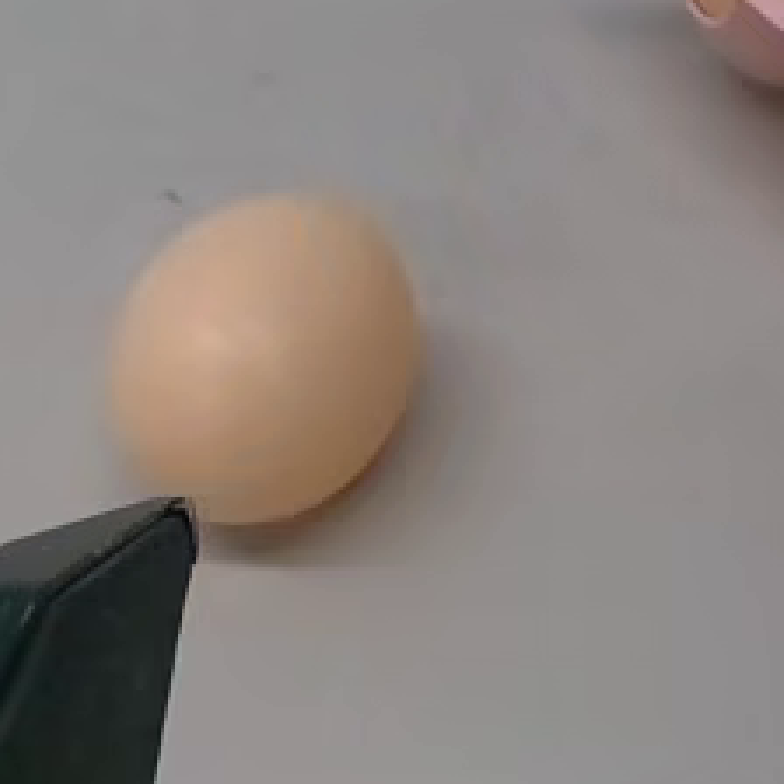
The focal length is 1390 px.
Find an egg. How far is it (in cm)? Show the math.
Pixel: (267, 355)
Endpoints: (267, 197), (267, 523)
Size in the image = 523 - 197 = 326 px
Actual size: about 4.4 cm
Depth = focal length * actual size / size in the image = 1390 * 4.4 / 326 = 18.8 cm
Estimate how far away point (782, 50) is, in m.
0.218
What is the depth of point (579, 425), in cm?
20.2
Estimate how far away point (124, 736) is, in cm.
8.5
